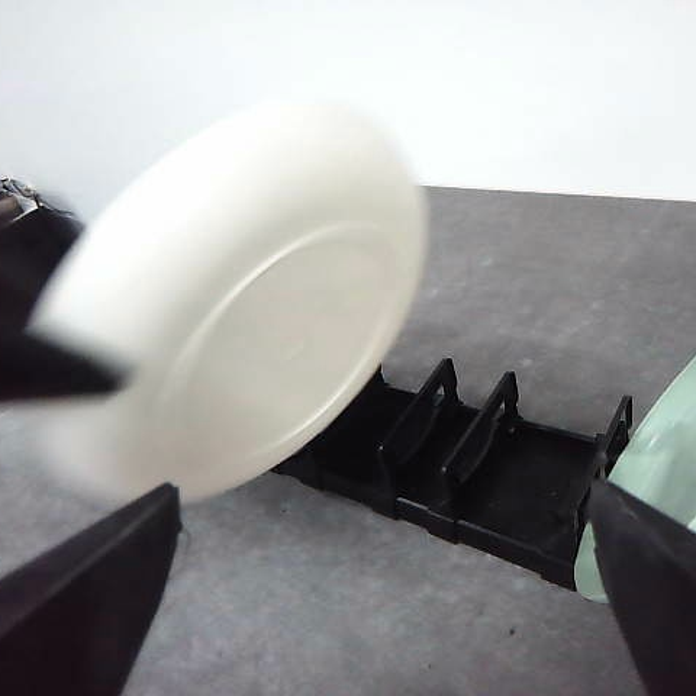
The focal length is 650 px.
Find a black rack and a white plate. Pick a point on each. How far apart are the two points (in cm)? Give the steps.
Black rack: at (493, 482), depth ≈ 49.9 cm
White plate: at (248, 274), depth ≈ 26.7 cm
Difference across the image ≈ 19.1 cm
Depth difference = 49.9 - 26.7 = 23.2 cm
Straight-line distance = √(difference across the image² + depth difference²) = √(19.1² + 23.2²) = 30.1 cm
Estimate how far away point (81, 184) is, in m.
1.559
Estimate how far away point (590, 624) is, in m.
0.408
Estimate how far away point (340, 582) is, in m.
0.477
